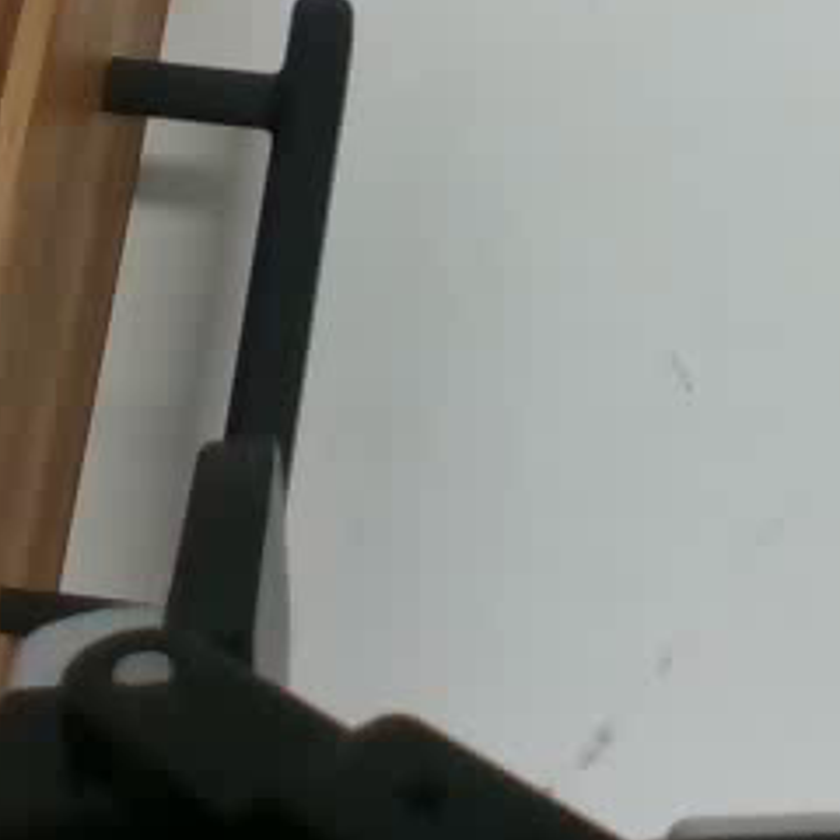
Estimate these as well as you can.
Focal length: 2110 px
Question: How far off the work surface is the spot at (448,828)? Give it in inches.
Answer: 14.5

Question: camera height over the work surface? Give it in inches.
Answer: 19.0

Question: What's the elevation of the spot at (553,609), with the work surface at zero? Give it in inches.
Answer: 0.0

